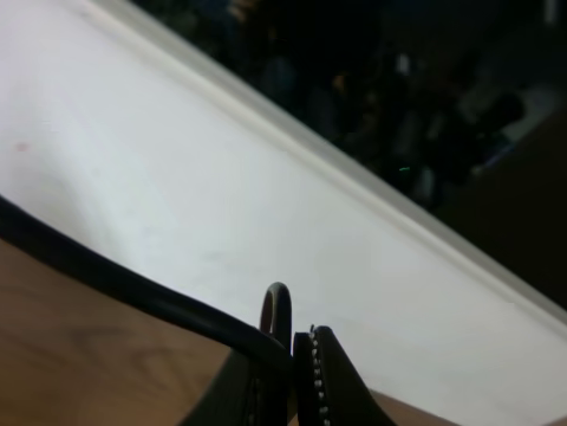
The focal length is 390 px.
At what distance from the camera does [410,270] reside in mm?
601

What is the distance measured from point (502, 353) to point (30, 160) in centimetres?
86.8

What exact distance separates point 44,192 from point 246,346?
0.530 m

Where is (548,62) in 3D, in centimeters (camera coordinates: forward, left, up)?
(57.1, -40.3, 22.9)

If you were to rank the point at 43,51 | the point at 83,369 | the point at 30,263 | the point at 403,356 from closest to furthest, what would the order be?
the point at 43,51 → the point at 83,369 → the point at 30,263 → the point at 403,356

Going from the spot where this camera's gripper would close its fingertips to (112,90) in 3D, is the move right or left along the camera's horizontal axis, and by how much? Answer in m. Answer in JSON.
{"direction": "left", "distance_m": 0.189}

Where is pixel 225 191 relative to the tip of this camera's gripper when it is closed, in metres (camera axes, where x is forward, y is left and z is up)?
(0.411, 0.077, 0.063)

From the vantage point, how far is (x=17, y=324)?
19.42 inches

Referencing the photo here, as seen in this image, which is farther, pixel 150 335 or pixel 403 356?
pixel 403 356

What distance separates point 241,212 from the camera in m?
0.529

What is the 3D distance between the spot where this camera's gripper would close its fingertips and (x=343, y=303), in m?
0.574

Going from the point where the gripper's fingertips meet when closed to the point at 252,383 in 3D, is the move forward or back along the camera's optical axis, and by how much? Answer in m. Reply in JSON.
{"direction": "back", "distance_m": 0.027}

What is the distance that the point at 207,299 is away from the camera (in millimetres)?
638

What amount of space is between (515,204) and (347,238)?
1.298ft

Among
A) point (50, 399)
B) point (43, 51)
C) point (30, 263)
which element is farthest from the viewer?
point (30, 263)

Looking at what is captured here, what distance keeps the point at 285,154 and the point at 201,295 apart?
0.953 feet

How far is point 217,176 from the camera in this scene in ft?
1.621

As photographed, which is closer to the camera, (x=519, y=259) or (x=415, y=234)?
(x=415, y=234)

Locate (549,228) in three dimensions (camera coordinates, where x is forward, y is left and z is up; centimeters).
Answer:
(75.9, -53.8, -3.2)

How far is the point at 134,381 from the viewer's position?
537mm

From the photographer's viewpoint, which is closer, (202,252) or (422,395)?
(202,252)

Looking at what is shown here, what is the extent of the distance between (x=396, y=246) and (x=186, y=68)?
0.377 m

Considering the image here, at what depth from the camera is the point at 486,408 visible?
2.925 feet

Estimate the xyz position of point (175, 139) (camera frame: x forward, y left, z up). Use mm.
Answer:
(461, 129, 88)

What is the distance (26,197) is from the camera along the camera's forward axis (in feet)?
1.669

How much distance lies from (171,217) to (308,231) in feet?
0.630

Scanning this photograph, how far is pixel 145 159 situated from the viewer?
47.7 cm
